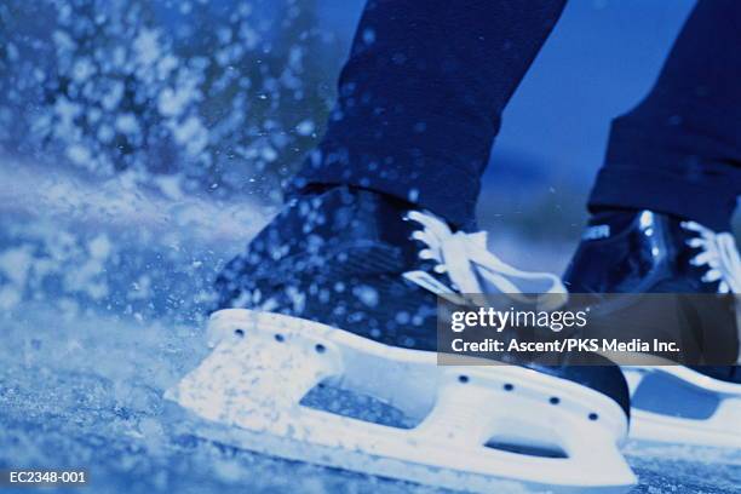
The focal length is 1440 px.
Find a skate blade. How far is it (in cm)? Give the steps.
Location: (413, 389)
Edges: (188, 374), (620, 454)
Size in pixels = sqrt((620 - 188)**2 + (454 - 374)**2) = 439 px
Physical size ~ 26.0 cm
Depth = focal length * physical size / size in pixels = 1440 * 26.0 / 439 = 85.3 cm
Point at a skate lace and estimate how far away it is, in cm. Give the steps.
Location: (476, 266)
Edges: (412, 236), (563, 303)
Size in pixels = sqrt((563 - 412)**2 + (303 - 236)**2) = 165 px
Physical size ~ 10.4 cm
Depth = focal length * physical size / size in pixels = 1440 * 10.4 / 165 = 90.8 cm
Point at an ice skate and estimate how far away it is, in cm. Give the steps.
Location: (668, 271)
Edges: (637, 213), (712, 446)
Size in pixels = sqrt((712 - 637)**2 + (446 - 213)**2) = 245 px
Physical size ~ 17.4 cm
Depth = focal length * physical size / size in pixels = 1440 * 17.4 / 245 = 102.3 cm
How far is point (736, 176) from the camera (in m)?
1.060
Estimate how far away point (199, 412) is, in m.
0.811
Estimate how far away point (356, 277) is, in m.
0.878
